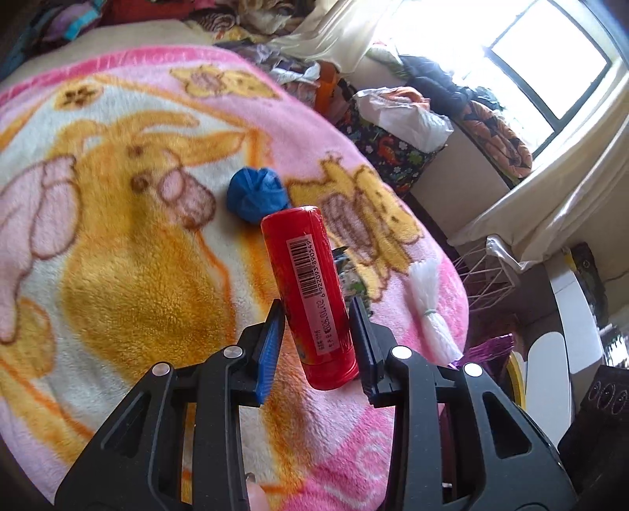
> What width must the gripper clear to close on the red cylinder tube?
0.027 metres
